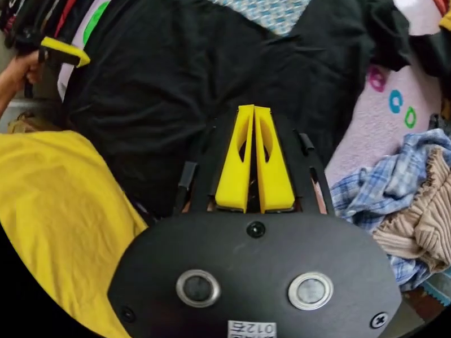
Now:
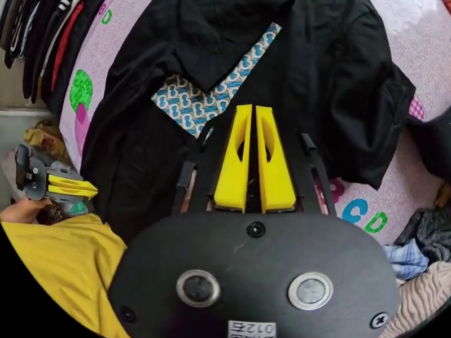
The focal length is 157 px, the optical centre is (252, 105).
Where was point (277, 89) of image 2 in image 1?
[335, 5]
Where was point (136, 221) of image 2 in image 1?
[180, 153]
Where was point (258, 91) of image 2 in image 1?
[323, 4]
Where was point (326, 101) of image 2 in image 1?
[366, 14]
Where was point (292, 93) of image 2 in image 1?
[345, 8]
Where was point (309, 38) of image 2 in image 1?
out of view
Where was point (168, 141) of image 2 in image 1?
[246, 37]
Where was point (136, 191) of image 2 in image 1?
[190, 104]
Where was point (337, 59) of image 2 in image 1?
out of view
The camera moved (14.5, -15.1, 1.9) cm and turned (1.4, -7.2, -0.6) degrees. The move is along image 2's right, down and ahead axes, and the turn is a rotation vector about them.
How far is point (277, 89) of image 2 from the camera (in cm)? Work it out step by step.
Same point in image 1: (335, 5)
Lens distortion: too large to triangulate
Depth ≈ 18.9 cm
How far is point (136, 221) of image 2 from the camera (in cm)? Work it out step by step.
Same point in image 1: (180, 153)
Lens distortion: too large to triangulate
Depth ≈ 21.0 cm
